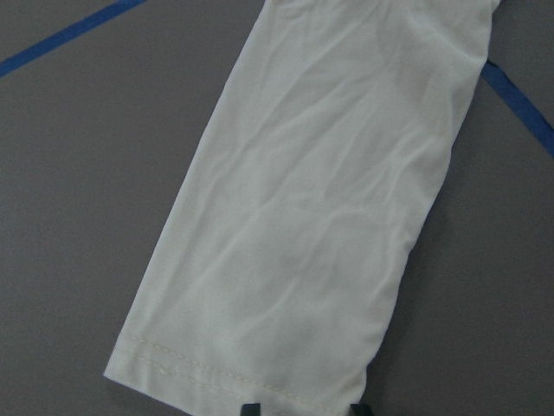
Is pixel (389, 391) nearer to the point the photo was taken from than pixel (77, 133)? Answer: yes
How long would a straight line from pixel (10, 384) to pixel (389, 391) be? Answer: roughly 6.4 in
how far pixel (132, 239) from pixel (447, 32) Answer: roughly 7.1 in
